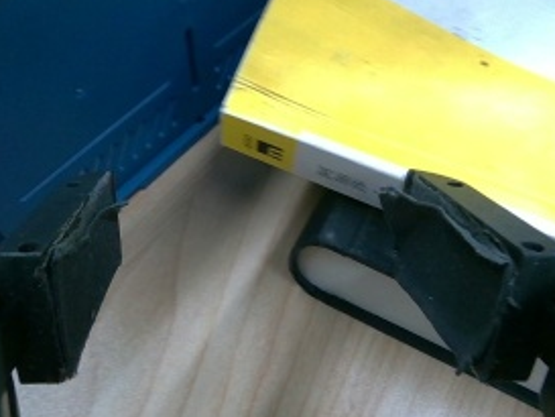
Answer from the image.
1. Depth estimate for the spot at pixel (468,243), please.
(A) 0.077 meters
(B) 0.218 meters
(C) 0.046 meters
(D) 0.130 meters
A
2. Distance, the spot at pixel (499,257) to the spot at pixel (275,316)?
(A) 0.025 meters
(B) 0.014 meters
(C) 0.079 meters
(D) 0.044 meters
C
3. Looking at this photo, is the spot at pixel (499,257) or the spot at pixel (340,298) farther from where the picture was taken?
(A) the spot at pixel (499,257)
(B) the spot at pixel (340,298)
B
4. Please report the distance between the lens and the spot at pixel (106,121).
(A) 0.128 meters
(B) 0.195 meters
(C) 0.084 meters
A
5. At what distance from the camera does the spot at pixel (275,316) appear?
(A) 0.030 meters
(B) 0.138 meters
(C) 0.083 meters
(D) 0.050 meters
B
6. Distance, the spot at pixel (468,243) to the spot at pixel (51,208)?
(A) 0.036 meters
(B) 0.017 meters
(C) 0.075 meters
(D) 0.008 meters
C
